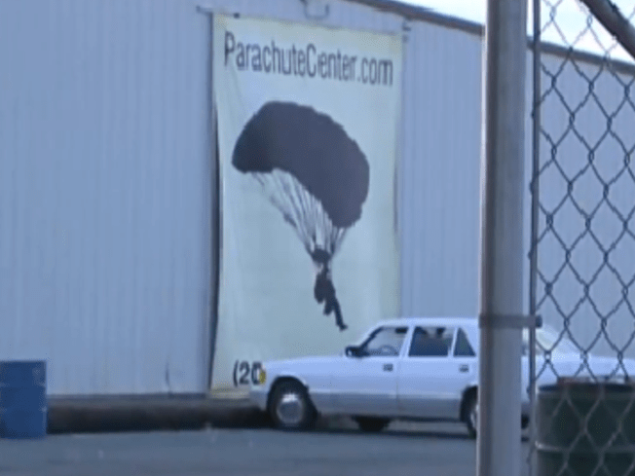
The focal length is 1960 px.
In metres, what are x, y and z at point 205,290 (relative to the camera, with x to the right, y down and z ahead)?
(-1.78, 0.84, 31.24)

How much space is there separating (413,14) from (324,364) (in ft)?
29.5

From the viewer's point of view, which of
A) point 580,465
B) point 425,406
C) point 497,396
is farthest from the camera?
point 425,406

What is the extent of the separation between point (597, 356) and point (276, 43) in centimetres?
873

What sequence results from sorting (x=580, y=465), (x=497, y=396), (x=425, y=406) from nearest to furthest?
(x=497, y=396)
(x=580, y=465)
(x=425, y=406)

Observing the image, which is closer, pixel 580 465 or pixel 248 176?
pixel 580 465

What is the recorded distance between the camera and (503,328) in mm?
3384

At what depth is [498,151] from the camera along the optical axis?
3375mm

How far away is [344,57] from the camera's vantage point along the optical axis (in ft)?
108

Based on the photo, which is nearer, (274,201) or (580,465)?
(580,465)

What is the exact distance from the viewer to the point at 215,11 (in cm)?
3132

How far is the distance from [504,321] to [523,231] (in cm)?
17

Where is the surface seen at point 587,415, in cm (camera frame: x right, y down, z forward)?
(84, 55, 617)

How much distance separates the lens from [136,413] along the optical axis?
2873cm

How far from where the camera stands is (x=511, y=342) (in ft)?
11.1

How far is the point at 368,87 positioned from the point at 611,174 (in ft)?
26.8

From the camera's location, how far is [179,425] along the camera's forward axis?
29.2 m

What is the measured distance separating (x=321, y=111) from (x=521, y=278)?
2899cm

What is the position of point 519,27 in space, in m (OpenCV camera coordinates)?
(0.35, -0.36, 3.43)

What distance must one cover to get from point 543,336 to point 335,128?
13631 mm

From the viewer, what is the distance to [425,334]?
1024 inches

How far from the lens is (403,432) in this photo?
2750cm
